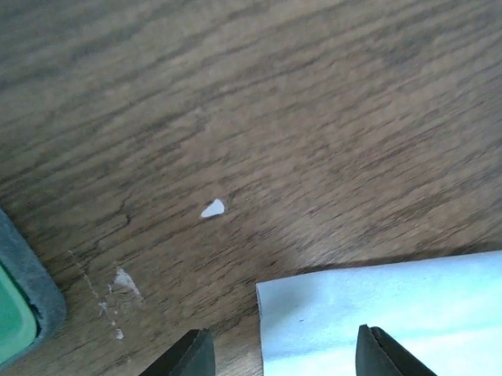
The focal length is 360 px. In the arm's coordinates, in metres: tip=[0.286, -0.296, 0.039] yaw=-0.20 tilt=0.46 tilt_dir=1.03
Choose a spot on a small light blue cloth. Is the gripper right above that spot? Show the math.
Small light blue cloth: pixel (484, 316)
Going straight down, the gripper lands at: (273, 320)
Error right in the picture ≈ 0.082 m
Error up in the picture ≈ -0.004 m
Picture right, in the arm's axes = (cos(yaw), sin(yaw)) = (cos(-0.20), sin(-0.20)) = (0.980, -0.199)
Picture up, in the arm's axes = (-sin(yaw), cos(yaw)) = (0.199, 0.980)
Move = error right × picture right + error up × picture up = 0.082 × (0.980, -0.199) + (-0.004) × (0.199, 0.980) = (0.080, -0.020) m
New position = tip + move = (0.286, -0.296) + (0.080, -0.020) = (0.366, -0.316) m
Length of the move = √(0.080² + (-0.020)²) = 0.082 m
Lined up (within 0.02 m)? 0.082 ≥ 0.02, so no
